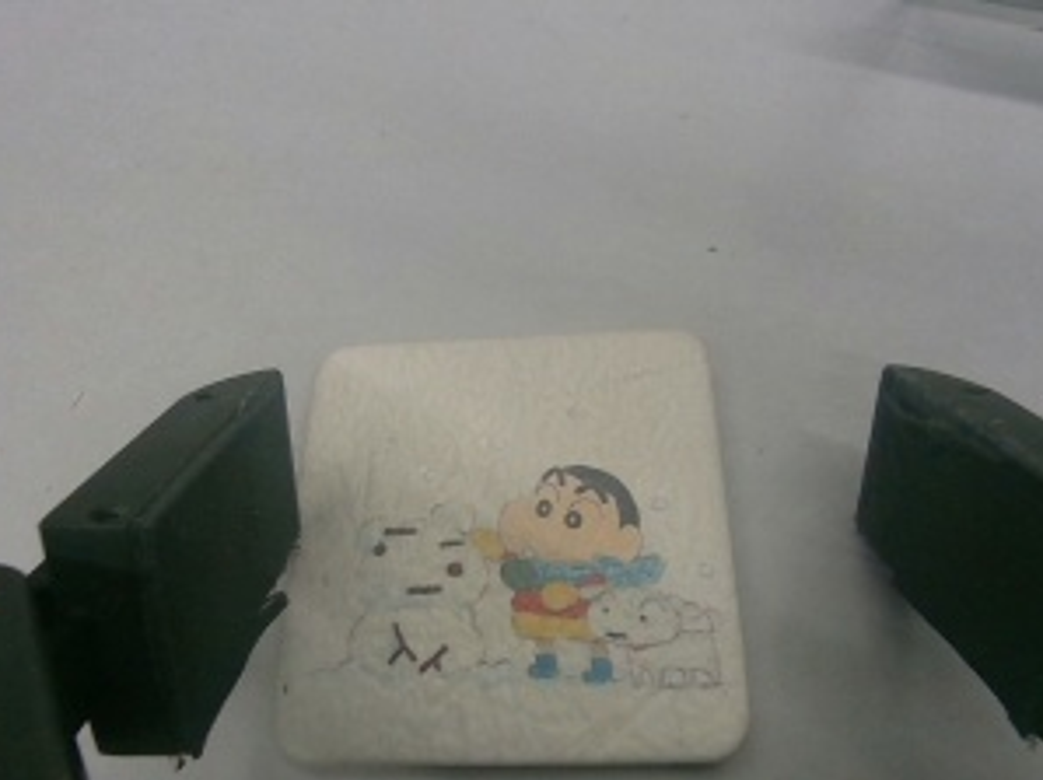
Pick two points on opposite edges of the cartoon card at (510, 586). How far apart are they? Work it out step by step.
Real size ≈ 5.6 cm
Endpoints: (507, 339), (513, 759)
Apparent size = sqrt((513 - 507)^2 + (759 - 339)^2) = 420 px
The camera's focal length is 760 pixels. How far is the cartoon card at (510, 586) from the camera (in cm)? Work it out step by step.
Distance = focal length * real size / apparent size = 760 * 5.6 / 420 = 10.1 cm
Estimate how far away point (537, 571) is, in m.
0.096
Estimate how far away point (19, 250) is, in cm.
13.2
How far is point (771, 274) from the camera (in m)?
0.116
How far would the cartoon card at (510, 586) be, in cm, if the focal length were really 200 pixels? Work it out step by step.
Distance = focal length * real size / apparent size = 200 * 5.6 / 420 = 2.7 cm
